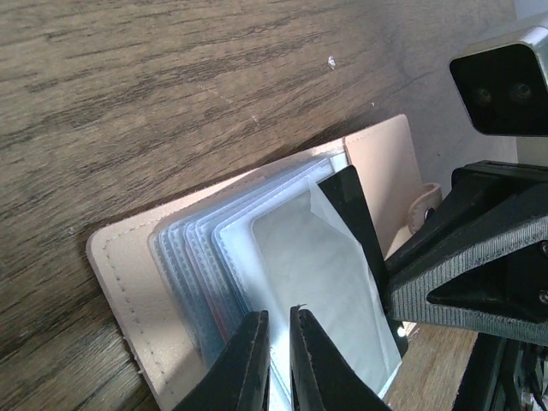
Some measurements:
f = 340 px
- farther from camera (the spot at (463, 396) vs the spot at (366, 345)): spot at (463, 396)
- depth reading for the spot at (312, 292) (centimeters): 10.7
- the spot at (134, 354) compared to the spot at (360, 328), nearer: spot at (134, 354)
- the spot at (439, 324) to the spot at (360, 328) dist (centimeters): 3.5
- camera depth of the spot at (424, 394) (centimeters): 19.1
